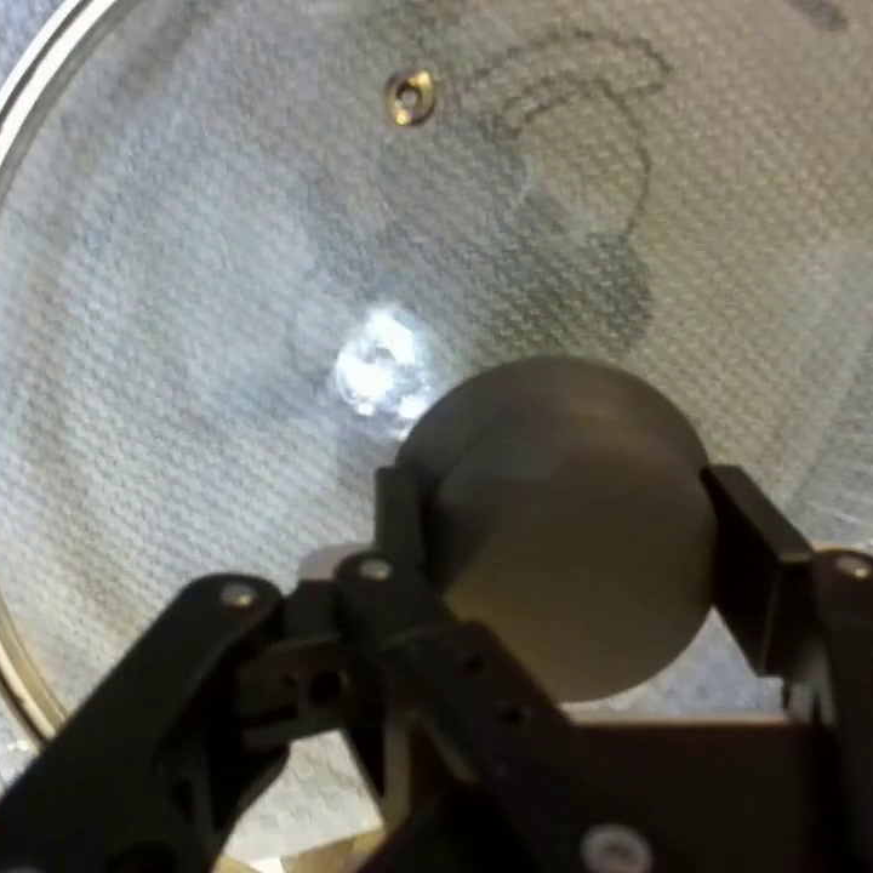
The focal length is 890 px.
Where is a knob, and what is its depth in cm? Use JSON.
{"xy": [578, 570], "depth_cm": 14.8}
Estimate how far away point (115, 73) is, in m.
0.214
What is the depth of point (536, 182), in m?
0.230
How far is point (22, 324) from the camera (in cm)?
23.3
